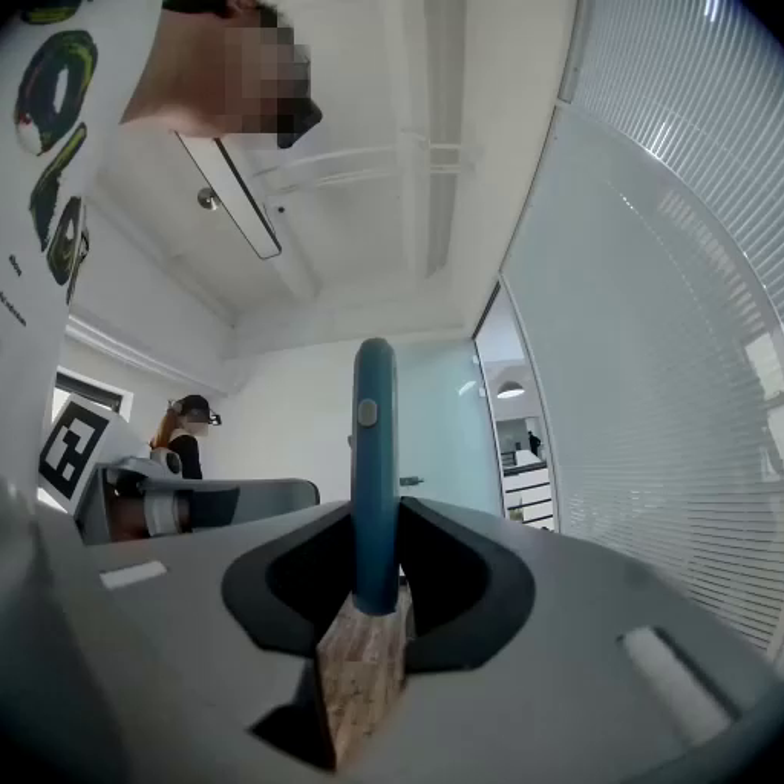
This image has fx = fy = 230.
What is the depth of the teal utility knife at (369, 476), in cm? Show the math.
Real size ~ 1.8 cm
Edge pixels: (351, 476), (397, 476)
Size in pixels = 397 - 351 = 46 px
Depth = focal length * real size / size in pixels = 230 * 1.8 / 46 = 9.0 cm
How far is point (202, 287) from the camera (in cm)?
241.0
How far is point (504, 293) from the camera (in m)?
1.496
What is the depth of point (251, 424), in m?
2.396
